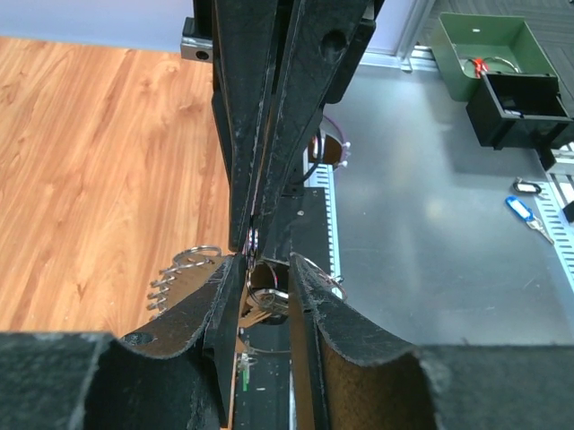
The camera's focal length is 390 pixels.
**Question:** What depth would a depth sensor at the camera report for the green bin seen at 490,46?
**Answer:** 34.4 inches

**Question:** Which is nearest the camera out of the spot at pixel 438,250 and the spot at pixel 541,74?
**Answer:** the spot at pixel 438,250

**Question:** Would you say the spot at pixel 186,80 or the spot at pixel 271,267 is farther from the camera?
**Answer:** the spot at pixel 186,80

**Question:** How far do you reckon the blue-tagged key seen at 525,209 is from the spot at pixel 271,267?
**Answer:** 23.9 inches

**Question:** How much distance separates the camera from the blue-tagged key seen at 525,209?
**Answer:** 24.8 inches

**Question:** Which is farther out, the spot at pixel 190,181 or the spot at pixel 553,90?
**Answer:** the spot at pixel 553,90

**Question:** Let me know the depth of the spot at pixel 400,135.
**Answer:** 27.5 inches

